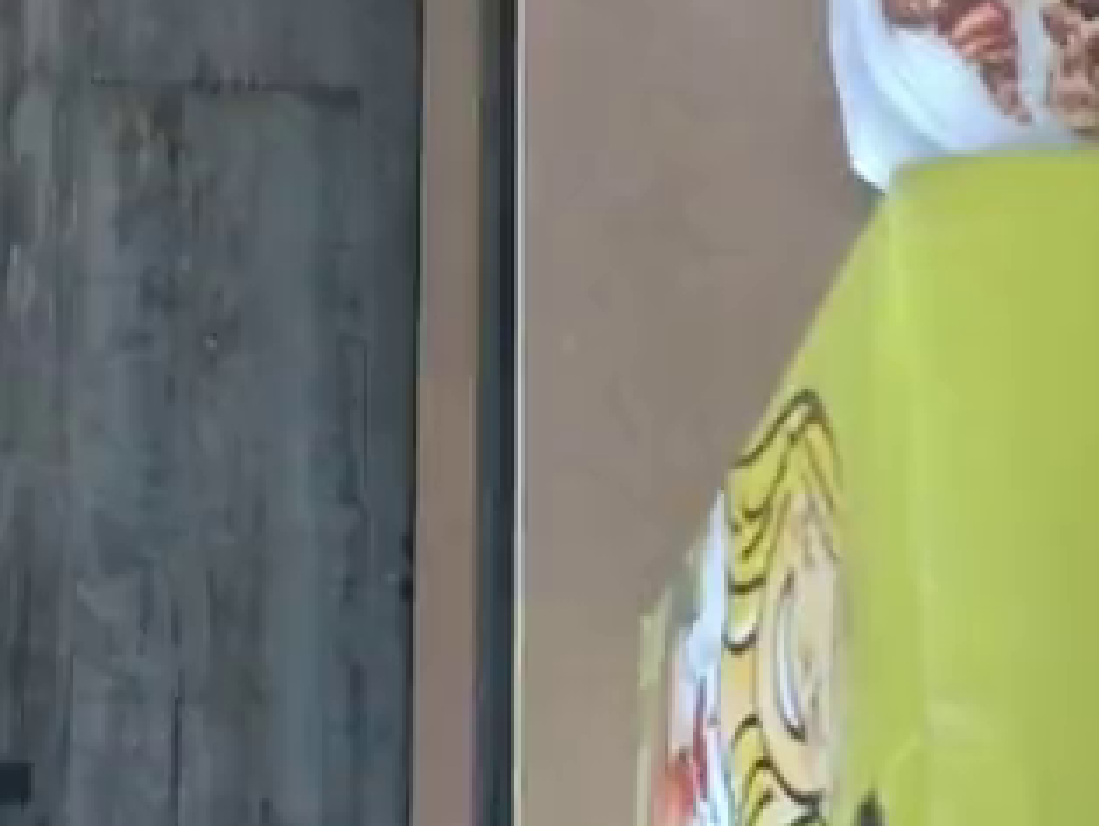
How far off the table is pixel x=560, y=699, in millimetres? 0mm
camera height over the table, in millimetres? 274mm
